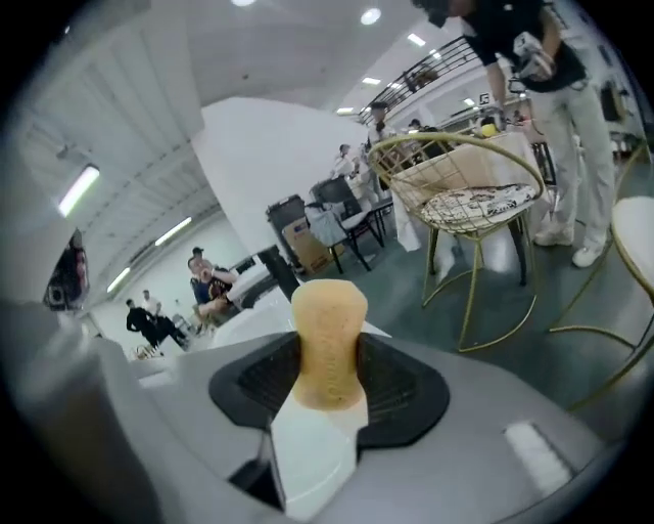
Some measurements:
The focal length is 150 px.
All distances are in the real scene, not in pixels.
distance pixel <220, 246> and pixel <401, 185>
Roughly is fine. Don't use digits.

Four hundred sixty-nine centimetres

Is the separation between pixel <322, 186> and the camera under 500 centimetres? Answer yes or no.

Yes

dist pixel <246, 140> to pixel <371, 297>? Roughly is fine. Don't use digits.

Two hundred ninety-five centimetres

